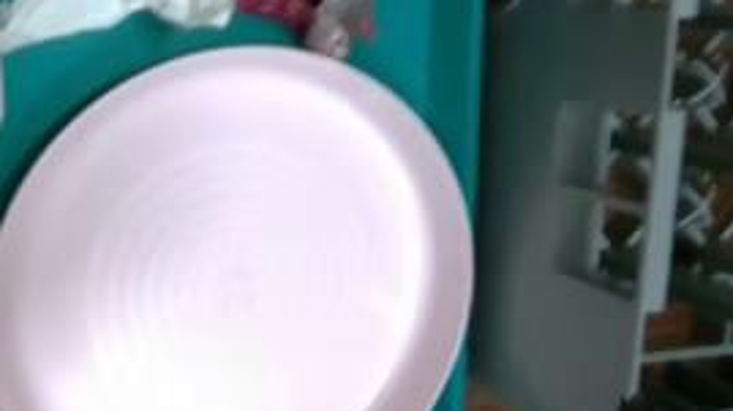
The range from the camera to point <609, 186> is 31.3 cm.
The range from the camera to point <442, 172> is 35.2 cm.
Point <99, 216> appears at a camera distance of 31.4 cm.
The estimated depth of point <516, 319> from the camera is 35.9 cm.
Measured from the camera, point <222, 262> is 33.9 cm away.
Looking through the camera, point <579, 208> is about 32.5 cm away.
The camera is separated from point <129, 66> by 30.9 cm.
